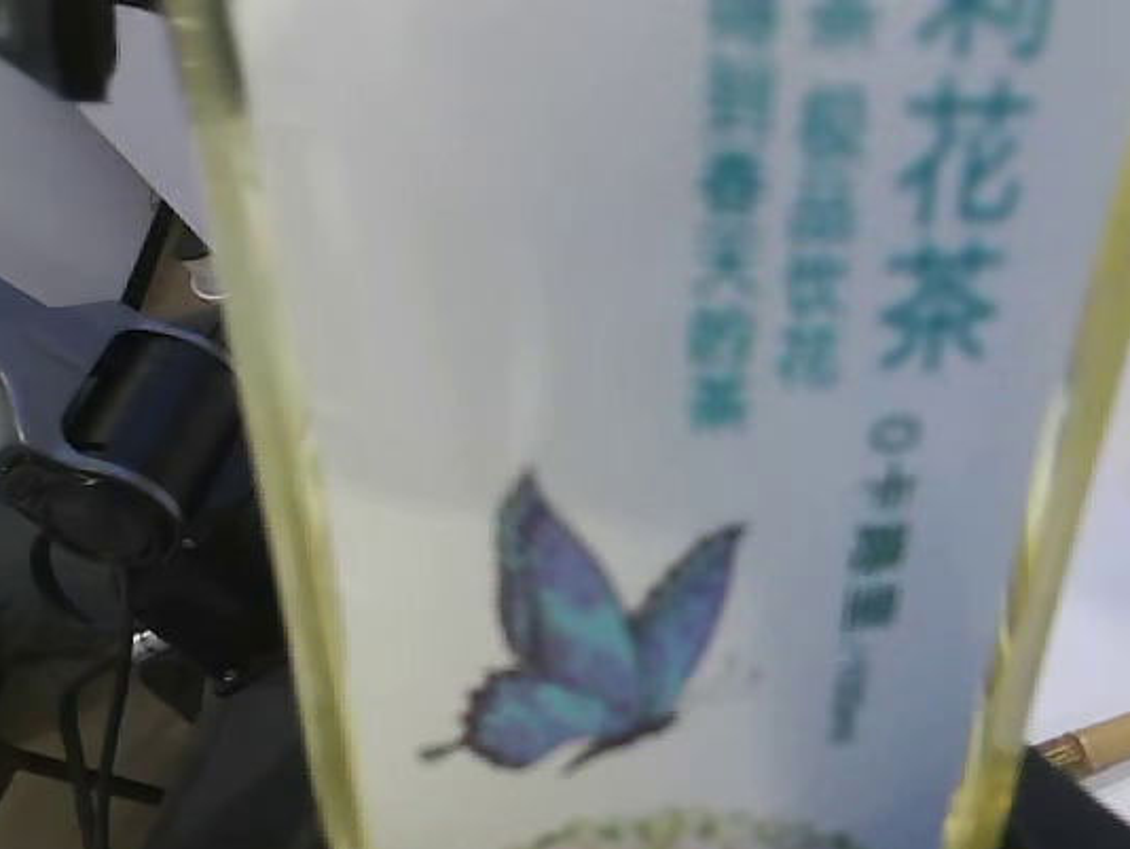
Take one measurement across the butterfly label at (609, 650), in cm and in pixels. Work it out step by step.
True size: about 1.1 cm
Endpoints: (499, 616), (689, 675)
Apparent size = sqrt((689 - 499)^2 + (675 - 616)^2) = 199 px
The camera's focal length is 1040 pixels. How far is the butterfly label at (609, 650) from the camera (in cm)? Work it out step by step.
Distance from the camera = focal length * true size / apparent size = 1040 * 1.1 / 199 = 5.7 cm
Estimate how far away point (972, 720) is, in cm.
6.7
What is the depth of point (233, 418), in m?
0.481
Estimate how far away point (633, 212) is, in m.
0.048
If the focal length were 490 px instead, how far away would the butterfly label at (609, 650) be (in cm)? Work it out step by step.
Distance from the camera = focal length * true size / apparent size = 490 * 1.1 / 199 = 2.7 cm
